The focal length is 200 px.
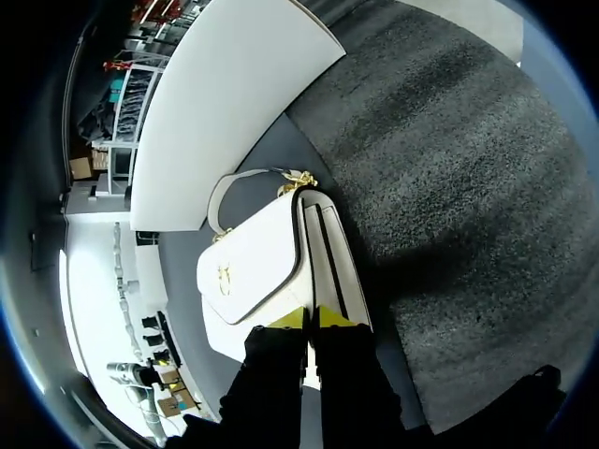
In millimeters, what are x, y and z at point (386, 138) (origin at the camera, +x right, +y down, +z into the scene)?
(56, -70, 129)

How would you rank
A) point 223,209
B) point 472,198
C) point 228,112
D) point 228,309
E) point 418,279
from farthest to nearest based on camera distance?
point 223,209 > point 228,112 > point 228,309 > point 418,279 > point 472,198

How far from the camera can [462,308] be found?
3.75 inches

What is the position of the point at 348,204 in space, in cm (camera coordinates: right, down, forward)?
(2.9, -2.2, 15.2)

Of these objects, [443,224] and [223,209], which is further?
[223,209]

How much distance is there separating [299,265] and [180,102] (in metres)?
0.190

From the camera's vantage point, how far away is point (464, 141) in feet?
0.301

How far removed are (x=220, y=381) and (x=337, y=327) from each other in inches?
21.63

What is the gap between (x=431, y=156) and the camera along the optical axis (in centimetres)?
10.9

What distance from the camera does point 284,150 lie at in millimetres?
197

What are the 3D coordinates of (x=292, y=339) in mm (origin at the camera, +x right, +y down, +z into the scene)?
(-8, 45, 75)

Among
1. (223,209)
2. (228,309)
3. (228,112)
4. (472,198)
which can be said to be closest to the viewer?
(472,198)

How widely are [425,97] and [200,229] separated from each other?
1.328 feet

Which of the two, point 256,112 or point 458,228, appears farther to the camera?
point 256,112

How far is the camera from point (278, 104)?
188 millimetres

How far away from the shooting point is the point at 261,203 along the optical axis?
221 millimetres

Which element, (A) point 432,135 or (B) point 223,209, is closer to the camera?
(A) point 432,135

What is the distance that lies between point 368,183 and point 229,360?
1.321ft

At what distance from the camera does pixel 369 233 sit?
0.141 meters

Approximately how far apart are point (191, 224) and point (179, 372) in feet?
9.749

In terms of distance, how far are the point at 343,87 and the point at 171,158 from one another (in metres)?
0.209

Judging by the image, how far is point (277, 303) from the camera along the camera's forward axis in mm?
123

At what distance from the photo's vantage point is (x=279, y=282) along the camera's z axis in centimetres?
12.0
